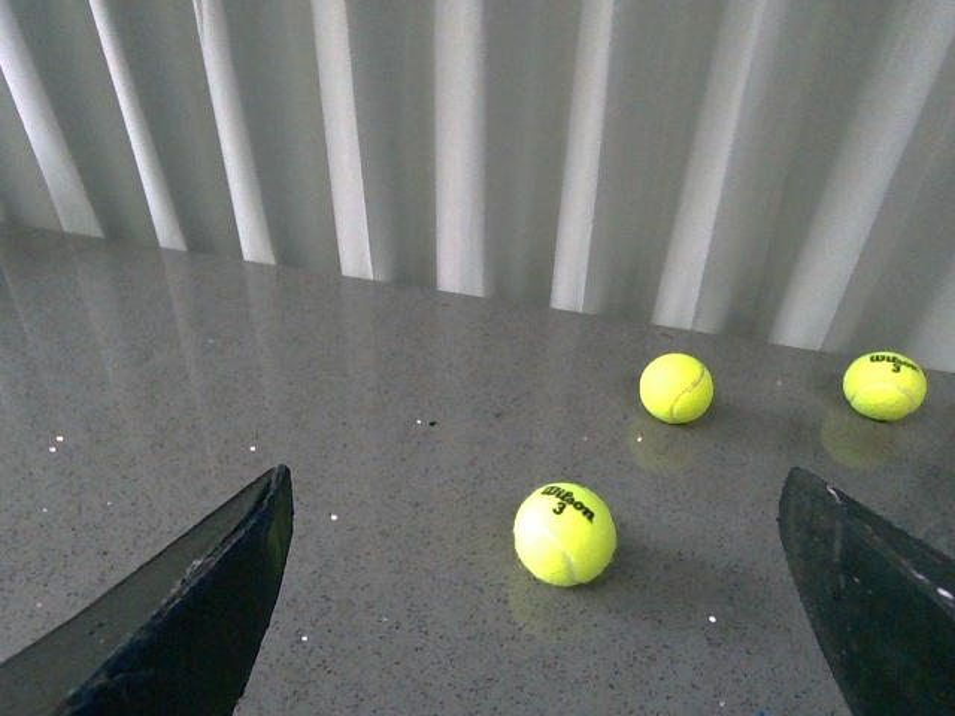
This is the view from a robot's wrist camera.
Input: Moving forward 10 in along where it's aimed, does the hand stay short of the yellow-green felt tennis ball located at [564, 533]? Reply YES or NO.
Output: NO.
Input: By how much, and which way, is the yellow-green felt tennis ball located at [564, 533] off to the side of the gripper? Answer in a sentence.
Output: To be in line with the yellow-green felt tennis ball located at [564, 533], the fingertips should slide 4.7 cm right.
